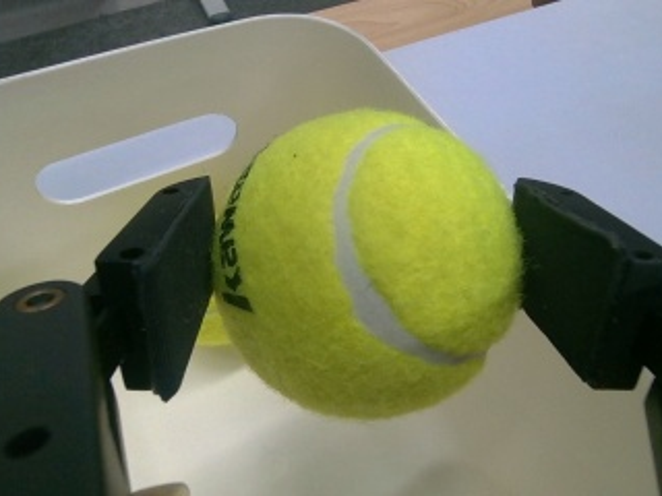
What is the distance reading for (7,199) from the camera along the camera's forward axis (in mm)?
168

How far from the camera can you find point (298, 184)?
0.088 m

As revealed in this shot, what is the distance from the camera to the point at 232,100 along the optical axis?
18.5cm

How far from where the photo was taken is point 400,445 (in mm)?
229

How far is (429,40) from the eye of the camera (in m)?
0.393

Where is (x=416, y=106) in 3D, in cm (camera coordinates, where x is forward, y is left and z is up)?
(14.8, -2.8, 4.7)

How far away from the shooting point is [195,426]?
227 millimetres

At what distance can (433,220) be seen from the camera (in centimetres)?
8.4

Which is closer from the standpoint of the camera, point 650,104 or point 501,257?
point 501,257

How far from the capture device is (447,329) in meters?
0.086

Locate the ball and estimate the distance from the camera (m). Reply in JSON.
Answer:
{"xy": [371, 257], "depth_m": 0.083}

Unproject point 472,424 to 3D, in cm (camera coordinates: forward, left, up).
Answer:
(20.5, -6.5, -8.1)

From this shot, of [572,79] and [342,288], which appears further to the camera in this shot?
[572,79]

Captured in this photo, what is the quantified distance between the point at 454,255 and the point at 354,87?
4.31 inches

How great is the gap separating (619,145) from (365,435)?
296mm

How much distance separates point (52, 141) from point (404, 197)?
0.141 meters

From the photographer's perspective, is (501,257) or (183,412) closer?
(501,257)

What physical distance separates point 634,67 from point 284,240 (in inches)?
17.62
